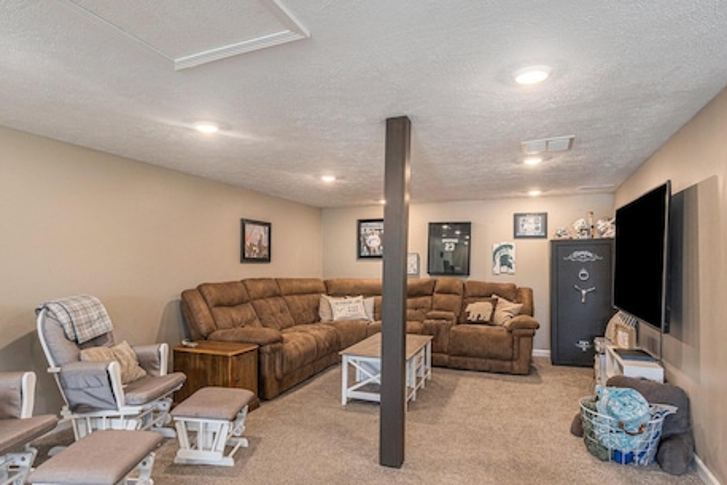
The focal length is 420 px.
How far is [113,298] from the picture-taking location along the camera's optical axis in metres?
3.55

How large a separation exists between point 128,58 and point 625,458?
3772mm

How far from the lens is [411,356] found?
12.0ft

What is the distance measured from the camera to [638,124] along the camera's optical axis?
3031 mm

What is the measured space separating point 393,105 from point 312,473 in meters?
2.35

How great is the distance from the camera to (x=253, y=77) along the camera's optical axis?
216cm

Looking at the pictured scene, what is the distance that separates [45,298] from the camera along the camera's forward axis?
3038mm

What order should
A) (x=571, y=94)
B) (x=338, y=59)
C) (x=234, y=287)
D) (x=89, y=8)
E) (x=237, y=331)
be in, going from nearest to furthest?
(x=89, y=8), (x=338, y=59), (x=571, y=94), (x=237, y=331), (x=234, y=287)

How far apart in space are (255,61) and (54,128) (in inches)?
75.5

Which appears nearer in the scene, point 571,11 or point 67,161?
point 571,11

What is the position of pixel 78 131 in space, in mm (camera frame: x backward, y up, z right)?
(-2969, 811, -2096)

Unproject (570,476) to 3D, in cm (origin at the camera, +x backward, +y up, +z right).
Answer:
(-263, -148, 129)

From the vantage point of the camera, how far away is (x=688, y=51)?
200cm

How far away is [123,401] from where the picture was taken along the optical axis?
2584 mm

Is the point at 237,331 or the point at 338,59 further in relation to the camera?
the point at 237,331

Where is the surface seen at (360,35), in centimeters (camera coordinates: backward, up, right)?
(-179, 86, -2)

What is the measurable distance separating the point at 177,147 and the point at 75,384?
1.93m

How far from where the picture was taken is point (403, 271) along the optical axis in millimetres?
2701

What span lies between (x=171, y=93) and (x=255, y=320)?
314 centimetres

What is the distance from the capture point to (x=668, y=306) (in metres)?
3.14

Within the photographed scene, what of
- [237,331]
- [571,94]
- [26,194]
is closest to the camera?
[571,94]

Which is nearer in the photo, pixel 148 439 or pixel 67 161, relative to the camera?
pixel 148 439

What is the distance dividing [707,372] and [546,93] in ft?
6.31
